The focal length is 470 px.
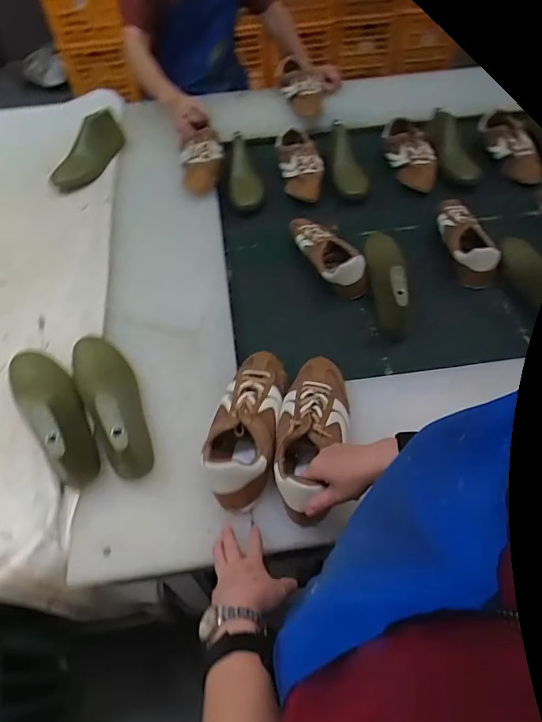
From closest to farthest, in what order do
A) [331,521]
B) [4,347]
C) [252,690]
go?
[252,690] → [331,521] → [4,347]

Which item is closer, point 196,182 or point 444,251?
point 444,251

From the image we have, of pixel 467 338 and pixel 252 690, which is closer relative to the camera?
pixel 252 690

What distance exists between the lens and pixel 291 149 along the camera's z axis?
1.232m

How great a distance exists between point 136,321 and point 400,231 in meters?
0.635

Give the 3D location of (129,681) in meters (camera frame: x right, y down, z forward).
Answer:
(-0.318, 0.718, 1.043)

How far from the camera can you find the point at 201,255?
4.281ft

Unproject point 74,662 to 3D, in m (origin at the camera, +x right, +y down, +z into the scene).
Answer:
(-0.425, 0.652, 1.006)

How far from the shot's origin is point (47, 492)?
2.115 ft

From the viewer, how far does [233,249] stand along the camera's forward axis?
1.051m

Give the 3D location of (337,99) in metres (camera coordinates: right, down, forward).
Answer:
(0.198, -0.776, 1.382)

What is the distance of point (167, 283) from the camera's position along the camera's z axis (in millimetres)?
1319

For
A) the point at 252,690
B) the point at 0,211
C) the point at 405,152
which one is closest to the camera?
the point at 252,690

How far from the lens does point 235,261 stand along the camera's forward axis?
1.023 meters

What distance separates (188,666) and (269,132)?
62.19 inches

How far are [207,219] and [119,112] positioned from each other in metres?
0.418

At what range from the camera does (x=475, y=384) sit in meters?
0.742

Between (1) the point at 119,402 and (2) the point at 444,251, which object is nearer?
(1) the point at 119,402

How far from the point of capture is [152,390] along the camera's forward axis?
774 millimetres

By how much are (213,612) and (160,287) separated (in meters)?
1.014

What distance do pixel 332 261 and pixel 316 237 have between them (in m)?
0.071

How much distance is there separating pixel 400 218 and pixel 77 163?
76.9 cm

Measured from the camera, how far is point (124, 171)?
3.330ft
